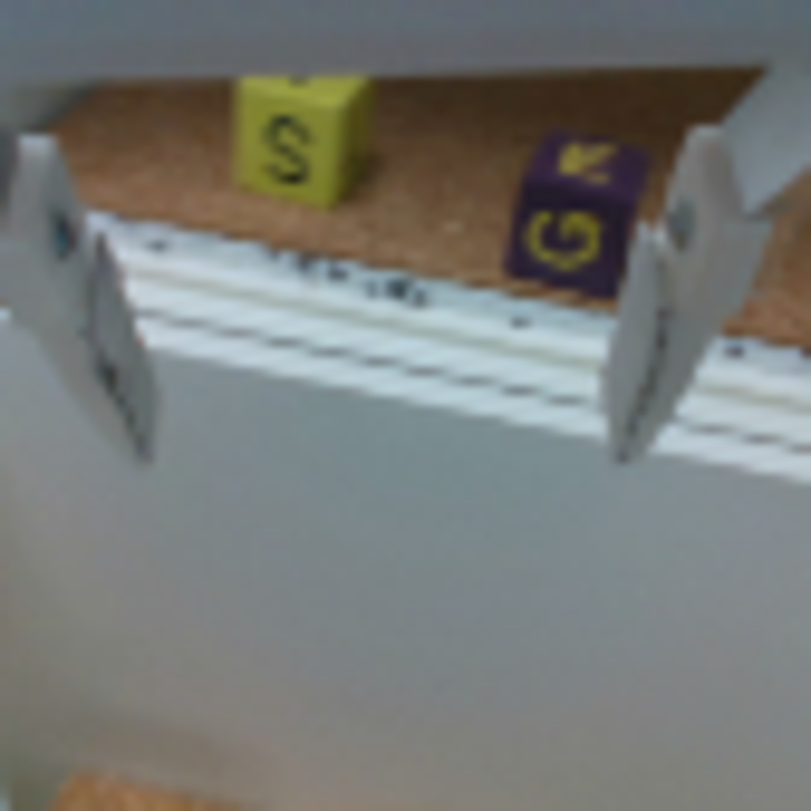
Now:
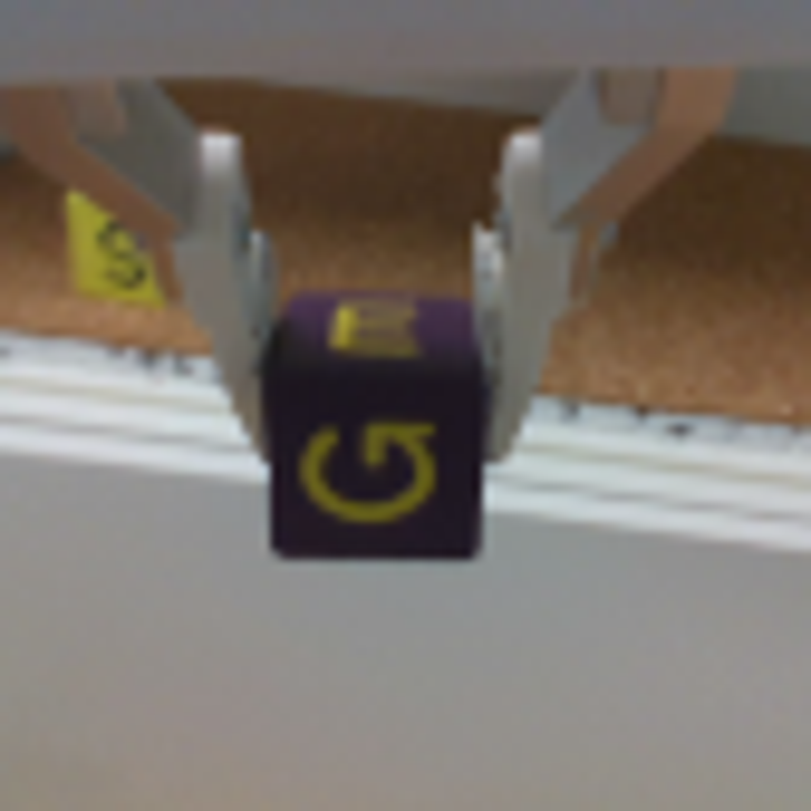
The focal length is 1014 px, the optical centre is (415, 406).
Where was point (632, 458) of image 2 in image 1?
[801, 404]
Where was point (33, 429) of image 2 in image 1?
[201, 329]
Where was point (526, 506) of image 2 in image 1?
[691, 448]
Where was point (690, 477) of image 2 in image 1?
out of view
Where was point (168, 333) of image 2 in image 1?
[328, 237]
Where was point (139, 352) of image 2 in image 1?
[300, 255]
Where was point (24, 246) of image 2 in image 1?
[180, 132]
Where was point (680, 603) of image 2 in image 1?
out of view
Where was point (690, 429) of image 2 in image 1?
out of view
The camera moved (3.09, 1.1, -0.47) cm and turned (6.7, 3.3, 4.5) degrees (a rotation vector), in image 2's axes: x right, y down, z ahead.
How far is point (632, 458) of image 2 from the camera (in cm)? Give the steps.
Match in image 1: (801, 404)
Lens distortion: small
Without the rotation = (801, 404) rotated by (-6.7, -3.3, -4.5) degrees = (740, 494)
Disparity in x = 740 - 632 = 108 px
Pixels from centre = 740 - 415 = 325 px
Depth = (focal length * move right - pixels from centre * move ahead) / disparity = (1014 * 3.09 - 325 * (-0.47)) / 108 = (3133.26 - (-152.75)) / 108 = 3286.01 / 108 = 30.4 cm
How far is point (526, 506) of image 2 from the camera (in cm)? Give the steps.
Match in image 1: (691, 448)
Lens distortion: small
Without the rotation = (691, 448) rotated by (-6.7, -3.3, -4.5) degrees = (639, 547)
Disparity in x = 639 - 526 = 113 px
Pixels from centre = 639 - 415 = 224 px
Depth = (focal length * move right - pixels from centre * move ahead) / disparity = (1014 * 3.09 - 224 * (-0.47)) / 113 = (3133.26 - (-105.28)) / 113 = 3238.54 / 113 = 28.7 cm
